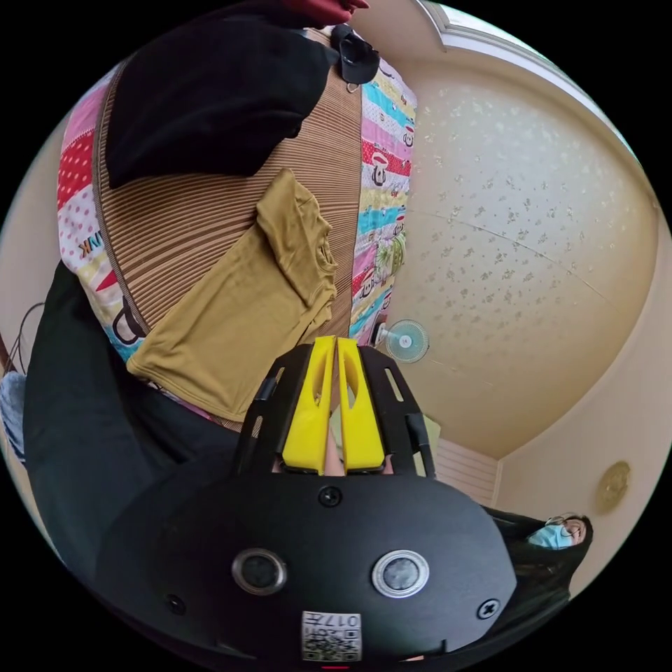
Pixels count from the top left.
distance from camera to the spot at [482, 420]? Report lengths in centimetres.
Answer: approximately 252.3 cm
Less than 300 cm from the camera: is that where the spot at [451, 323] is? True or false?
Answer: true
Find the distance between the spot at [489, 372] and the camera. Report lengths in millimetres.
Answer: approximately 2066 mm
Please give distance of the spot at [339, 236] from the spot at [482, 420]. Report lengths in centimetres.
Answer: approximately 331.9 cm
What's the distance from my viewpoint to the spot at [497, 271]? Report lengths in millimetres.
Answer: approximately 1435 mm
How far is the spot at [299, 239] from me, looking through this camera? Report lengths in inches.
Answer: approximately 26.0 in
